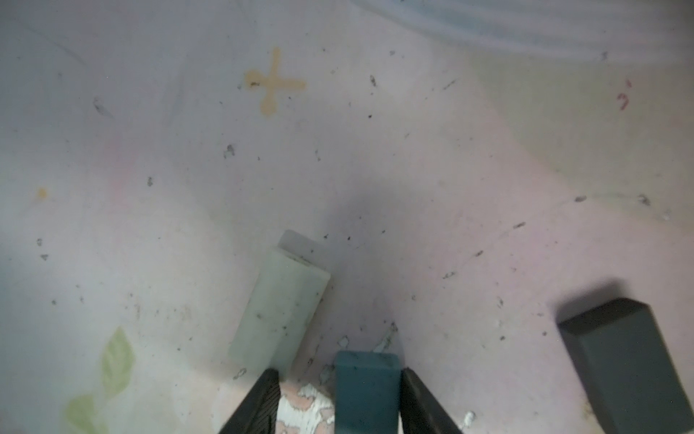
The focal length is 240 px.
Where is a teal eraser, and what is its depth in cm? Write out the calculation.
Pixel: (367, 394)
Edges: (335, 392), (399, 392)
Apparent size = 399 - 335 = 64 px
True size ≈ 2.3 cm
Depth = focal length · true size / apparent size = 240 · 2.3 / 64 = 8.6 cm
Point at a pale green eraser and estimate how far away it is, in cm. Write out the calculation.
Pixel: (292, 282)
Edges: (251, 371), (301, 258)
Apparent size = √((301 - 251)² + (371 - 258)²) = 124 px
True size ≈ 4.6 cm
Depth = focal length · true size / apparent size = 240 · 4.6 / 124 = 8.9 cm
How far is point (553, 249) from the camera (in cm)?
9.0
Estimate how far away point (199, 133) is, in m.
0.099
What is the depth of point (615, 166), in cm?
8.6
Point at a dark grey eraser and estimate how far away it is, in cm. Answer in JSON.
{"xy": [613, 339], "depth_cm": 8.3}
